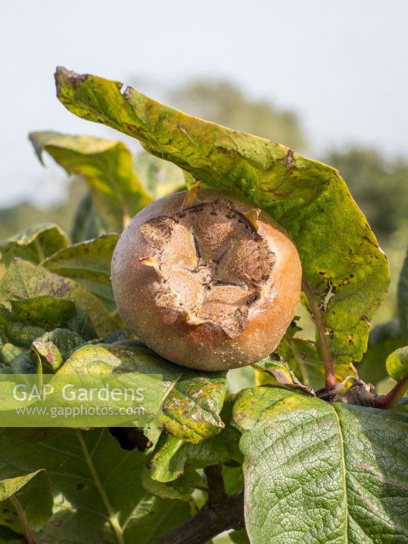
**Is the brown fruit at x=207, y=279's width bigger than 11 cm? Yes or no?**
No.

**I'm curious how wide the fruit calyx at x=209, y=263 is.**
3.1 cm.

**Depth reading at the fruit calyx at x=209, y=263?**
24.3 cm.

